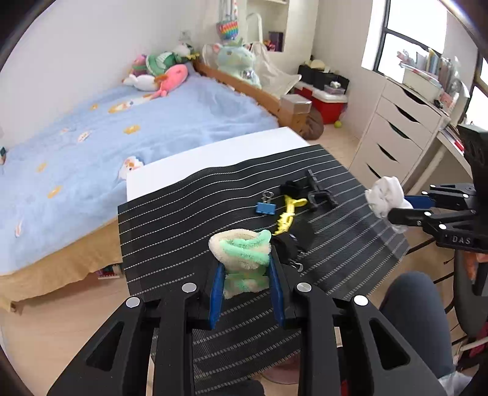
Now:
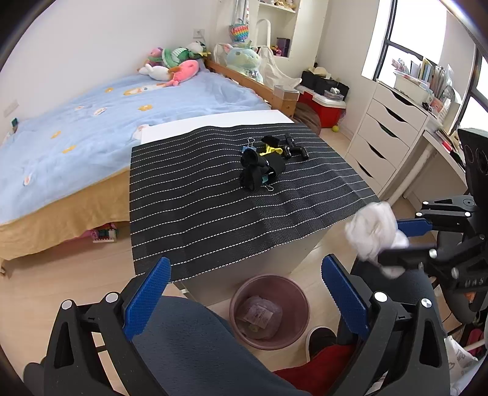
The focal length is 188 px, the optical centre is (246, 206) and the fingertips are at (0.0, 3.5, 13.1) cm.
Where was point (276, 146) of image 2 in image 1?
[298, 196]
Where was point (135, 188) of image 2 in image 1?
[128, 265]
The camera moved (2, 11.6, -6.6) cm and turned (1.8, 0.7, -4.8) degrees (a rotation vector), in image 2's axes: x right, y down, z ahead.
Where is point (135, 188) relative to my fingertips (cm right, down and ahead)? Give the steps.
In image 1: (128, 265)
Lens distortion: too large to triangulate
Depth ≈ 26.6 cm
Right of the camera ≈ -18.0 cm
Down from the camera ≈ -2.9 cm
From the fingertips = (right, down, depth) - fingertips = (-18.0, -2.9, 26.6) - (0.0, 3.5, 13.1) = (-18.0, -6.4, 13.5) cm
If I closed now, would that point be between the fingertips? no
